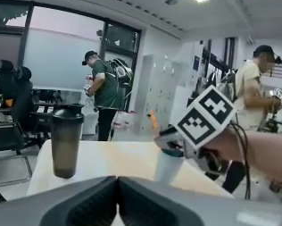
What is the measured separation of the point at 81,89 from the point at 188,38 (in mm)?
3247

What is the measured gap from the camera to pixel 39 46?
2086mm

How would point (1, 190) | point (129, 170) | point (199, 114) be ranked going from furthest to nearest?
point (1, 190)
point (129, 170)
point (199, 114)

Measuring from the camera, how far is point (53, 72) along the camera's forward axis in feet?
7.893

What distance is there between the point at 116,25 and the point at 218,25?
8.214ft

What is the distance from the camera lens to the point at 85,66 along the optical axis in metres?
2.765

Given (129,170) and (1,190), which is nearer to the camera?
(129,170)

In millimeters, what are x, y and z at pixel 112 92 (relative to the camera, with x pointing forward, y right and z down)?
(1732, -366, -273)

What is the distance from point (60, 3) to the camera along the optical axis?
1972 millimetres

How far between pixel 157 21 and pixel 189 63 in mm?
1722

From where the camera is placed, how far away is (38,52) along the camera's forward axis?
2.113 m

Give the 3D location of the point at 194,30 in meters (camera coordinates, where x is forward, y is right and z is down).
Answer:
(3.345, 1.565, -2.255)

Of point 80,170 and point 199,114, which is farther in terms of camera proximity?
point 80,170

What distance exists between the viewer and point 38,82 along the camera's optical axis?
89.31 inches

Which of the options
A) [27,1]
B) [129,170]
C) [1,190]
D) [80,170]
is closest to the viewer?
[80,170]

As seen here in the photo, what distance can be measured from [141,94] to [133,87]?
1.421 ft

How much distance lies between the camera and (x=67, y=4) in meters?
2.040

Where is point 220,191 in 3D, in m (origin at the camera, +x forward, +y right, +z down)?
(0.423, 0.292, 0.275)

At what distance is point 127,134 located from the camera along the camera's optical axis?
3.025m

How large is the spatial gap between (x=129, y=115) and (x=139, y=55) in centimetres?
156.5

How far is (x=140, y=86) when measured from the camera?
3210mm

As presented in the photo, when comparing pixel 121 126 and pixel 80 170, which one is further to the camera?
pixel 121 126

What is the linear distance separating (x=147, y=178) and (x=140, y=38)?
3582mm
